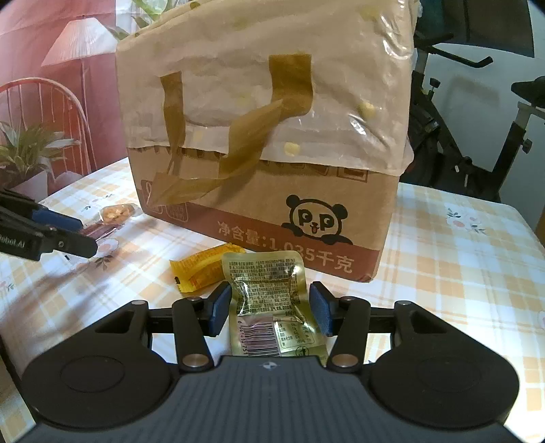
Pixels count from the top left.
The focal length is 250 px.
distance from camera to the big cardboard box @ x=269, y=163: 174 mm
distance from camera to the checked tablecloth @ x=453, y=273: 184 mm
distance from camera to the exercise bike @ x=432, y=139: 928 mm
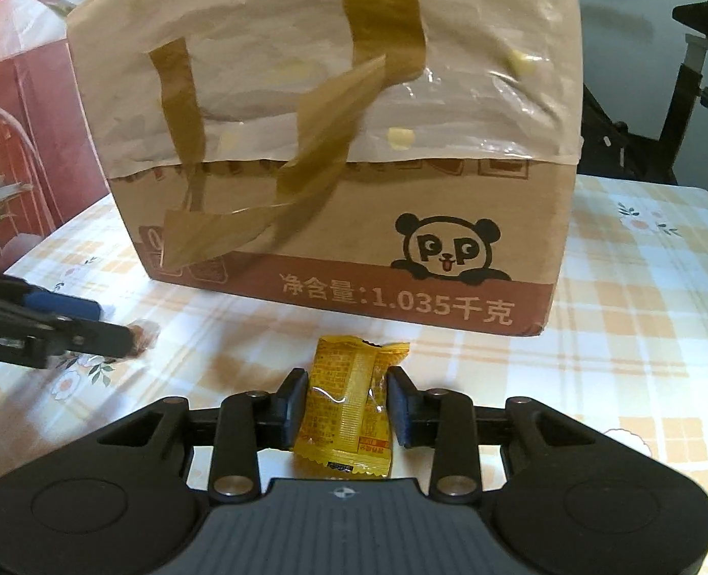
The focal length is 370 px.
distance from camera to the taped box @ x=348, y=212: 169 mm
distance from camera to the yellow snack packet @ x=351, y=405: 131 mm
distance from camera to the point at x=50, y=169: 450 mm
